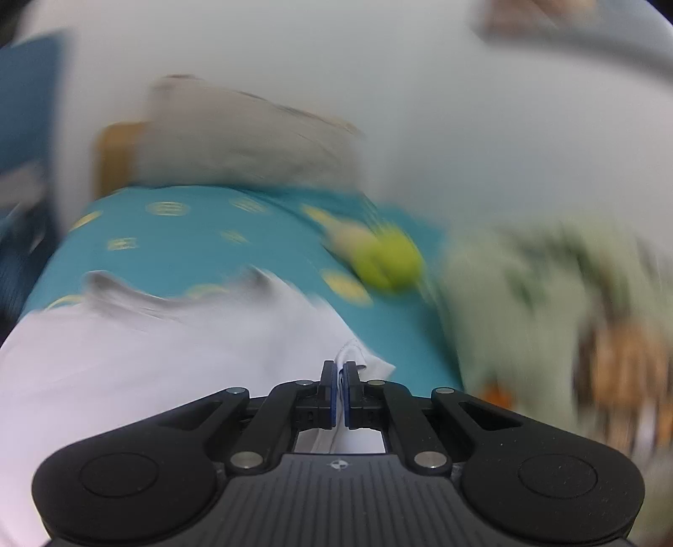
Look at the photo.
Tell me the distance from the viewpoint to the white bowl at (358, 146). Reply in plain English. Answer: This photo doesn't show any white bowl.
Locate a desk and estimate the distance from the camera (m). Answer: I can't tell, because I don't see any desk.
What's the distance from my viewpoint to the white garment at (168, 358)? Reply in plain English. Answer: I'd say 0.210 meters.
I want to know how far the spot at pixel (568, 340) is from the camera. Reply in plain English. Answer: Somewhere near 0.237 meters.
